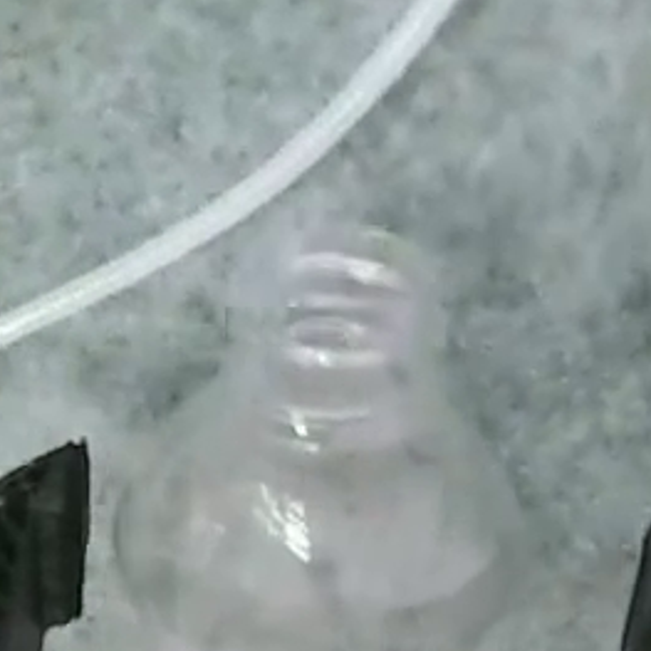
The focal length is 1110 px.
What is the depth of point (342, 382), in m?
0.134
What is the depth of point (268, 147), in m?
0.124
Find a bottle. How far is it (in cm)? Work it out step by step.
Position in the image: (315, 528)
Edges: (120, 565), (513, 565)
Apparent size = 513 - 120 = 393 px
True size ≈ 5.1 cm
Distance = focal length · true size / apparent size = 1110 · 5.1 / 393 = 14.4 cm
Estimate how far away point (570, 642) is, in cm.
15.1
